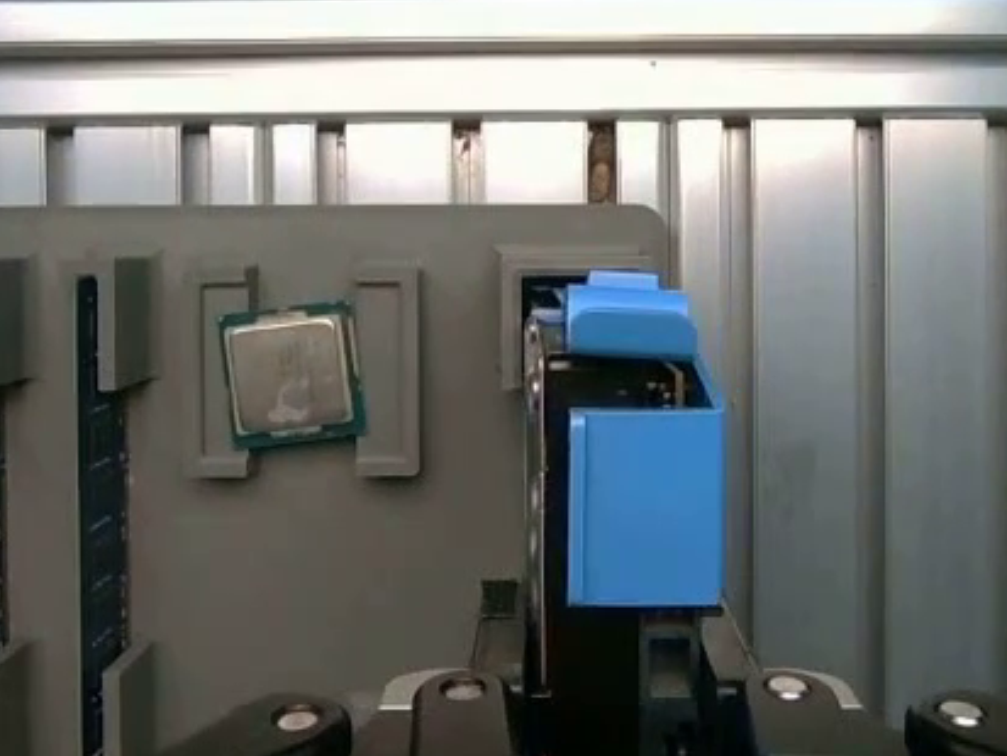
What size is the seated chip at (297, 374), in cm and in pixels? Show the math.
True span: about 3.5 cm
Edges: (226, 383), (355, 368)
Apparent span = sqrt((355 - 226)^2 + (383 - 368)^2) = 130 px
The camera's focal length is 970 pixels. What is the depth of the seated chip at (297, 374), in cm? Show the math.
Distance = focal length * true span / apparent span = 970 * 3.5 / 130 = 26.1 cm
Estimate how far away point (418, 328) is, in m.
0.268
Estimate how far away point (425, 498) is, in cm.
27.7
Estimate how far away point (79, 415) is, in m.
0.248
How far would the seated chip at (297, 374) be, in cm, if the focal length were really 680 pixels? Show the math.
Distance = focal length * true span / apparent span = 680 * 3.5 / 130 = 18.3 cm
